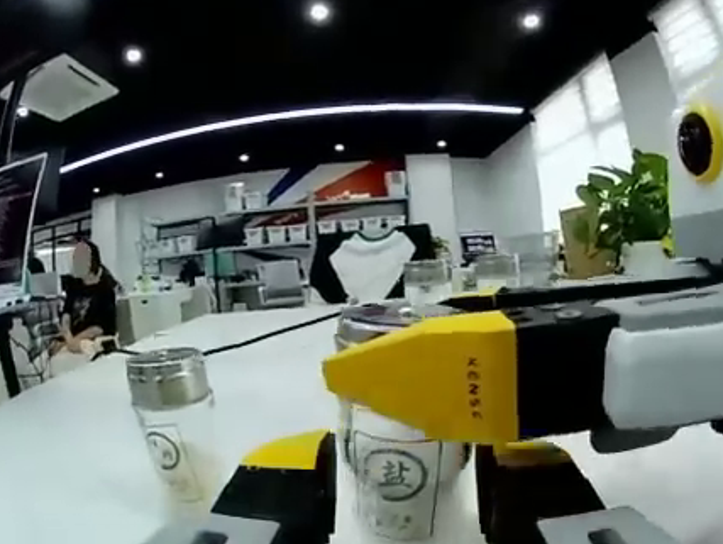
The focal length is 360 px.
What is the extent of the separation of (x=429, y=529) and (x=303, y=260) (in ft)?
17.252

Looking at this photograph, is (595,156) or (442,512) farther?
(595,156)

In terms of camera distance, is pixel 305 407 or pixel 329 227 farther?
pixel 329 227

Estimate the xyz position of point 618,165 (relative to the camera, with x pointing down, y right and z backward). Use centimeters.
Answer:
(-97.9, 225.0, -245.8)

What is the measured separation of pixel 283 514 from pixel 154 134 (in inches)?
203.66

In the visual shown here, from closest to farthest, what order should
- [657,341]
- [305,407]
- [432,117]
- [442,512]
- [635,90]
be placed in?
[657,341], [442,512], [305,407], [635,90], [432,117]

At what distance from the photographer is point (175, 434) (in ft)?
0.464

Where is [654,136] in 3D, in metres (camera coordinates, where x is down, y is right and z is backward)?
(-1.090, 2.225, -1.918)

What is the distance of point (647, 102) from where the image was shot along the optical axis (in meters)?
1.901

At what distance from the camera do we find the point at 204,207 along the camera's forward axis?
5.363 m

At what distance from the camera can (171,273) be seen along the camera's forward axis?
5.218 m

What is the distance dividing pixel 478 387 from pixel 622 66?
3.448 m

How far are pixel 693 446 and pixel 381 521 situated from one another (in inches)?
7.79

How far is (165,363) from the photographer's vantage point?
151 mm

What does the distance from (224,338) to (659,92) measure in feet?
10.218

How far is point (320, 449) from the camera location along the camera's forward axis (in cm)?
9.6

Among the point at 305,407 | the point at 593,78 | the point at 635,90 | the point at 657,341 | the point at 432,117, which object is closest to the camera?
the point at 657,341

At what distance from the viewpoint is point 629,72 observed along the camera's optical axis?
6.587 feet

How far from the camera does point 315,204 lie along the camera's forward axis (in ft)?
17.255

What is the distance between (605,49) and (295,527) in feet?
12.150

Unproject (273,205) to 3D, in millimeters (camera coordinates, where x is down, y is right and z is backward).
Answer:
(-1010, -1373, -5334)

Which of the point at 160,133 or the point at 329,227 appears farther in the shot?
the point at 329,227

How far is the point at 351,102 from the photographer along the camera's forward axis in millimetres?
4037
